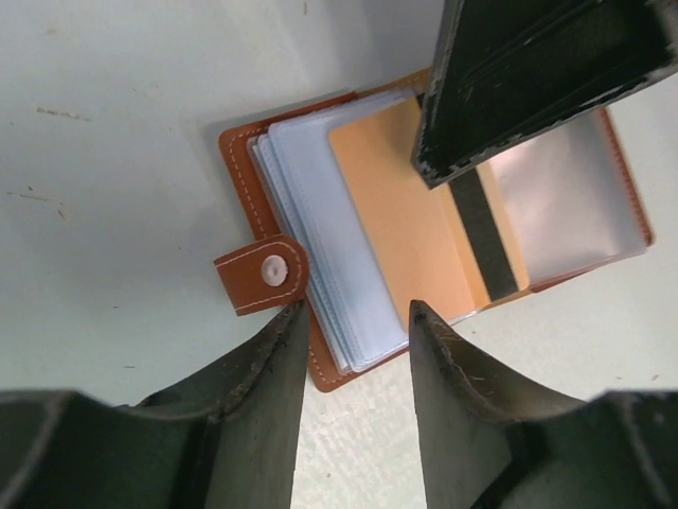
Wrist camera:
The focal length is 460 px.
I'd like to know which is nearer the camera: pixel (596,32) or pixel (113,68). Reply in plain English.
Between pixel (596,32) and pixel (113,68), the one that comes first in depth is pixel (596,32).
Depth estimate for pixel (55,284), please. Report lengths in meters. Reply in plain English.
Pixel (55,284) appears at a camera distance of 0.154 meters.
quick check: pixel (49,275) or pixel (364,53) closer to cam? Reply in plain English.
Of pixel (49,275) and pixel (364,53), the one in front from the camera's view is pixel (49,275).
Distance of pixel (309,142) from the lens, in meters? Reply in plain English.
Measured from the camera, pixel (309,142) is 0.164 meters away.
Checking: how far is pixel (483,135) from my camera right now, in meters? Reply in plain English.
Pixel (483,135) sits 0.140 meters from the camera.
